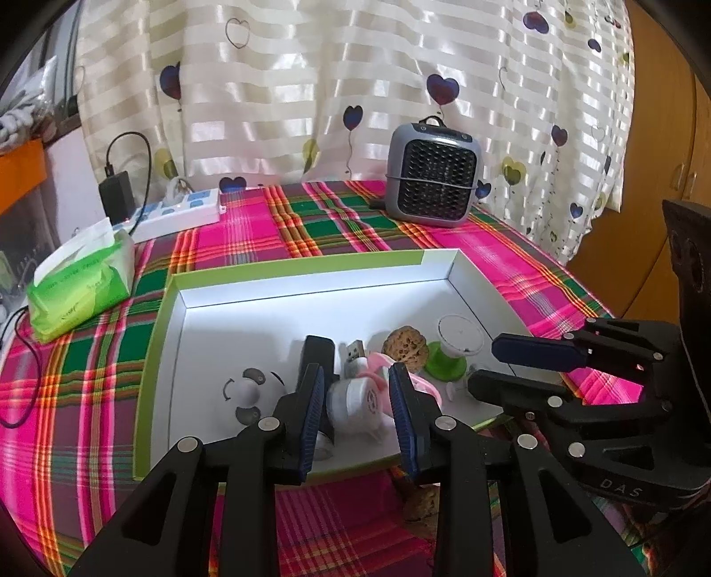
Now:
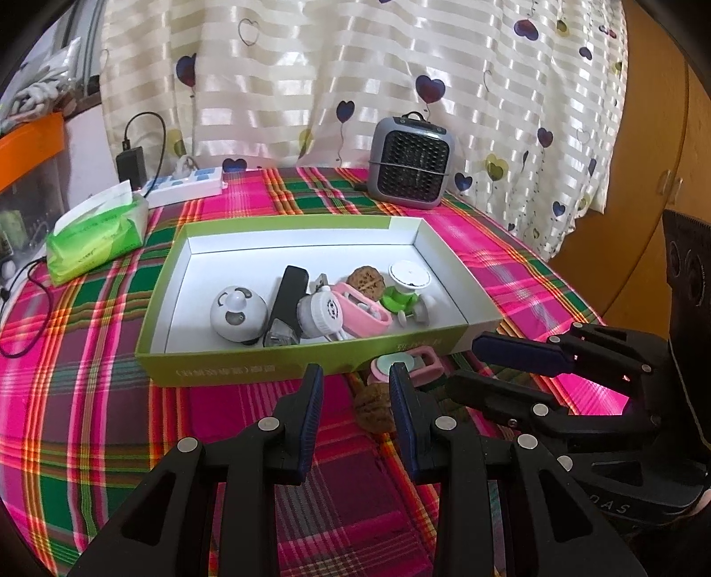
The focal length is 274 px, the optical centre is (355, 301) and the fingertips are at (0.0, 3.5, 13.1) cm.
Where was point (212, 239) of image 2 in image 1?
[210, 290]
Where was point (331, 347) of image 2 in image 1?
[373, 453]
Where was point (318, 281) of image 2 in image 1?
[351, 349]
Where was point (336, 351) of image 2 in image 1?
[379, 458]
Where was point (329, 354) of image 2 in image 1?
[370, 462]
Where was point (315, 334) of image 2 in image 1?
[351, 432]
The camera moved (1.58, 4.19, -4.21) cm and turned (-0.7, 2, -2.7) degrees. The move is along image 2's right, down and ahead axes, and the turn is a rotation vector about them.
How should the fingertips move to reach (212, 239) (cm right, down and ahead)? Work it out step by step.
Same point in image 1: (210, 290)
Lens distortion: too large to triangulate
Depth by eye ~ 22.5 cm
Right of the camera ~ -13.3 cm
Down from the camera ~ -5.8 cm
From the fingertips = (right, down, depth) - fingertips = (-13.3, -5.8, 22.5) - (0.0, 3.5, 13.1) = (-13.3, -9.3, 9.4) cm
If I closed now, would that point be between the fingertips? no
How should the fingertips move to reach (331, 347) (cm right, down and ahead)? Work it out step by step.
Same point in image 1: (373, 453)
Lens distortion: too large to triangulate
Depth by eye ~ 14.3 cm
Right of the camera = (x - centre x) * depth / focal length = (331 - 355) * 14.3 / 274 = -1.3 cm
Down from the camera = (y - centre y) * depth / focal length = (347 - 301) * 14.3 / 274 = 2.4 cm
From the fingertips = (right, down, depth) - fingertips = (-1.3, 2.4, 14.3) - (0.0, 3.5, 13.1) = (-1.3, -1.1, 1.2) cm
If I closed now, would that point be between the fingertips? maybe
